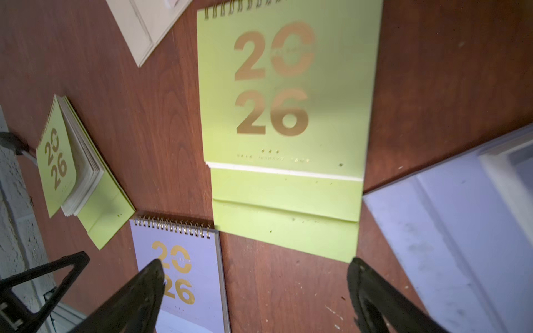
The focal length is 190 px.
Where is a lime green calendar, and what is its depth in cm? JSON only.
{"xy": [287, 56], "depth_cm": 16.3}
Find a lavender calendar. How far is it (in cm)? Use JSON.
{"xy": [184, 243], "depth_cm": 23.8}
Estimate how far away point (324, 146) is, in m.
0.165
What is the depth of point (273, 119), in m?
0.178
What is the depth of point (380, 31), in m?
0.136
